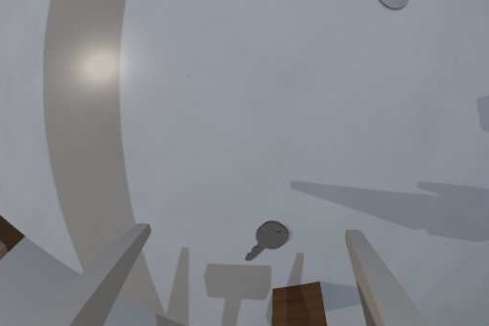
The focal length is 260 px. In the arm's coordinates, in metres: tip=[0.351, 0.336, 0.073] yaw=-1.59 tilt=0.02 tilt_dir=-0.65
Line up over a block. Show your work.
Block: pixel (298, 312)
Where the gripper would land: (256, 165)
Offset right in the image ~ 0.035 m
Offset up in the image ~ -0.122 m
Image right, in the arm's axes = (cos(yaw), sin(yaw)) = (cos(-1.59), sin(-1.59)) = (-0.019, -1.000)
Image up, in the arm's axes = (-sin(yaw), cos(yaw)) = (1.000, -0.019)
Move = offset right * image right + offset up * image up = 0.035 * (-0.019, -1.000) + (-0.122) * (1.000, -0.019) = (-0.123, -0.033) m
Target = tip + move = (0.351, 0.336) + (-0.123, -0.033) = (0.228, 0.303) m
Distance to move = sqrt((-0.123)**2 + (-0.033)**2) = 0.127 m
Lined up before the move (within 0.02 m)? 0.127 >= 0.02, so no
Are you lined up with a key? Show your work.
Key: pixel (269, 237)
Where the gripper would land: (256, 165)
Offset right in the image ~ 0.009 m
Offset up in the image ~ -0.061 m
Image right, in the arm's axes = (cos(yaw), sin(yaw)) = (cos(-1.59), sin(-1.59)) = (-0.019, -1.000)
Image up, in the arm's axes = (-sin(yaw), cos(yaw)) = (1.000, -0.019)
Move = offset right * image right + offset up * image up = 0.009 * (-0.019, -1.000) + (-0.061) * (1.000, -0.019) = (-0.061, -0.008) m
Target = tip + move = (0.351, 0.336) + (-0.061, -0.008) = (0.290, 0.328) m
Distance to move = sqrt((-0.061)**2 + (-0.008)**2) = 0.062 m
Lined up (within 0.02 m)? 0.062 >= 0.02, so no
